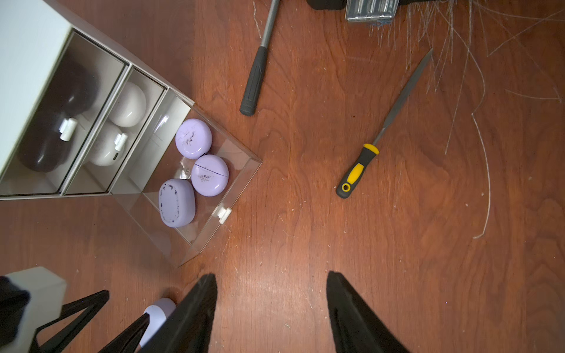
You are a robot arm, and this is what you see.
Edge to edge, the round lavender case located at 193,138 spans 4.8 centimetres.
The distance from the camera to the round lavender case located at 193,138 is 25.5 centimetres.
